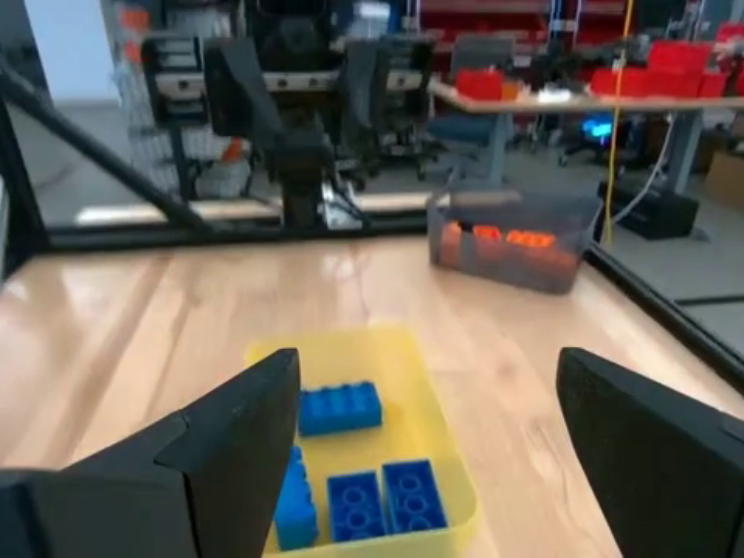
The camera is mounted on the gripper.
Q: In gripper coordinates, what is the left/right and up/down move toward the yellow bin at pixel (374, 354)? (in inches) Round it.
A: 1 in to the left, then 5 in down
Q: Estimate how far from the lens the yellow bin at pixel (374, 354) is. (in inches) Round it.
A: ~15 in
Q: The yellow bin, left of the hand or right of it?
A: left
